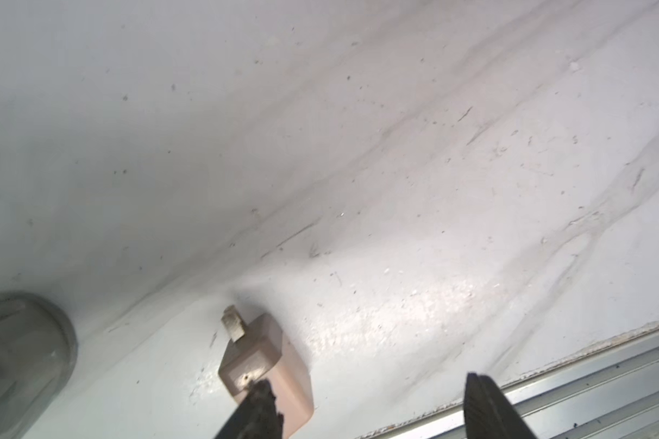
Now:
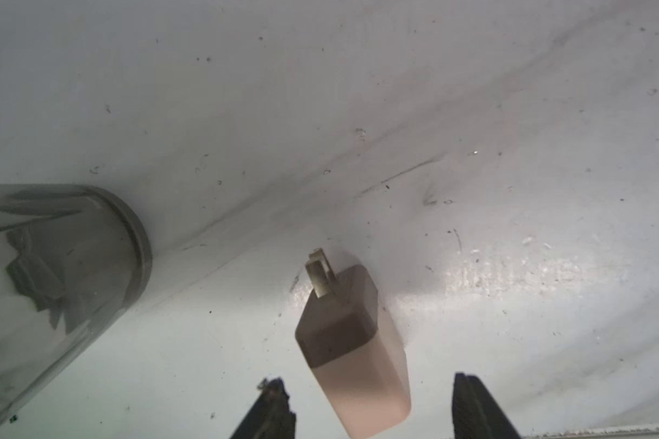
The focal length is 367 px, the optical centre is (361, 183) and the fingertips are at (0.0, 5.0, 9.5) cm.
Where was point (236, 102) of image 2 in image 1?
[149, 203]
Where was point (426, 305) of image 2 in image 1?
[322, 333]
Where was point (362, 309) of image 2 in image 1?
[271, 345]
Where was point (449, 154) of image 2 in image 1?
[324, 218]
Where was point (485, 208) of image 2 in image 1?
[354, 253]
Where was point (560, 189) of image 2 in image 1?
[403, 231]
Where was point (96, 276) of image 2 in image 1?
[32, 369]
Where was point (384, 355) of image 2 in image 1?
[294, 380]
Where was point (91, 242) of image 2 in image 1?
[24, 338]
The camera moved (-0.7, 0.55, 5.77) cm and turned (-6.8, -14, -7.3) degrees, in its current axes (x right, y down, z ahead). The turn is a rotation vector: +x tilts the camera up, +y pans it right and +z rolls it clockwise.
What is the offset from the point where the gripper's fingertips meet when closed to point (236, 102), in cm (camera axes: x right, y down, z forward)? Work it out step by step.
Same point in image 1: (149, 203)
Lens distortion: small, but non-square pixels can throw off triangulation
Depth by eye ≈ 15.0 cm
Right of the camera ≈ -5.2 cm
Down from the camera ≈ -3.1 cm
Offset = (right, down, depth) - fingertips = (-5.2, -3.1, 15.0) - (0.0, 5.0, 9.5) = (-5.2, -8.1, 5.5) cm
Between the fingers? no
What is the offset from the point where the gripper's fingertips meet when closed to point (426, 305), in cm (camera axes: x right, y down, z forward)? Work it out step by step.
Same point in image 1: (322, 333)
Lens distortion: small
Corrected for the turn = (322, 333) rotated by (6.8, 14, 7.3) degrees = (396, 284)
Parallax in x = 396 - 426 = -30 px
Pixels from centre = 396 - 361 = 35 px
Depth = (focal length × move right - pixels from centre × move ahead) / parallax = (367 × (-0.7) - 35 × 5.77) / (-30) = (-256.9 - 201.95) / (-30) = -458.85 / (-30) = 15.3 cm
Right of the camera ≈ 2.7 cm
Down from the camera ≈ 4.7 cm
Offset = (right, down, depth) - fingertips = (2.7, 4.7, 15.3) - (0.0, 5.0, 9.5) = (2.7, -0.3, 5.8) cm
Between the fingers? no
